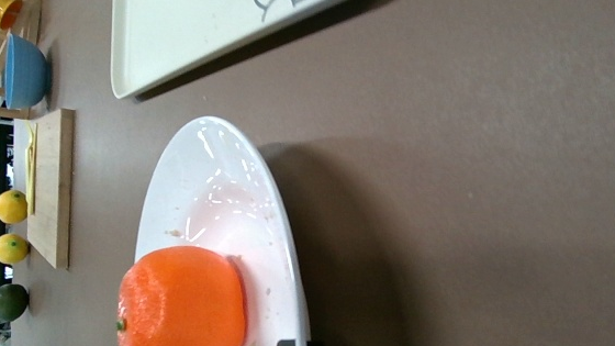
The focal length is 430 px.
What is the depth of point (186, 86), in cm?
32.2
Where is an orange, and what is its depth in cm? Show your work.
Location: (181, 316)
Edge pixels: (118, 319), (247, 319)
Span in the image = 247 − 118 = 129 px
Real span ≈ 6.4 cm
Distance from the camera = focal length × real span ÷ span in the image = 430 × 6.4 ÷ 129 = 21.3 cm
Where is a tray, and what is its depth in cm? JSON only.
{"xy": [190, 9], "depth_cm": 30.9}
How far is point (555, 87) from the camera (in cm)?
12.4
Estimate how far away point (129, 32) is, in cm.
41.3
